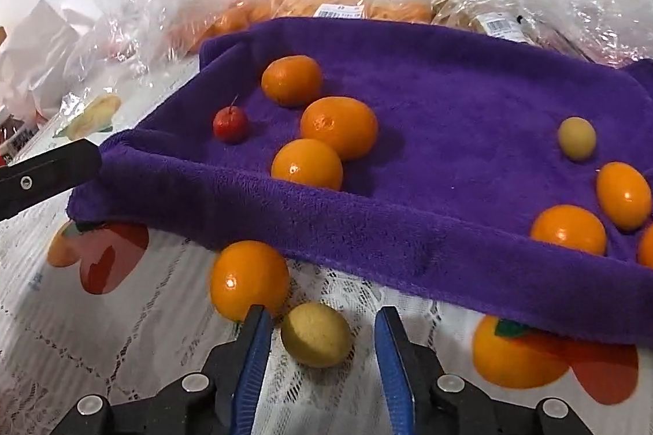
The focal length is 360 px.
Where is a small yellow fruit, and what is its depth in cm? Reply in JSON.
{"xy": [315, 334], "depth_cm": 11.5}
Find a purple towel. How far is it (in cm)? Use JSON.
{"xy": [460, 92], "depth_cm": 23.1}
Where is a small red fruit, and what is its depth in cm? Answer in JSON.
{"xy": [230, 124], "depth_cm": 20.6}
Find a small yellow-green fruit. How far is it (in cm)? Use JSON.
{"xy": [577, 138], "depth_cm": 16.6}
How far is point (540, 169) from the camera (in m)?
0.171
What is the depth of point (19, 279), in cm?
16.7
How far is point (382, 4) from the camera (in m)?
0.284
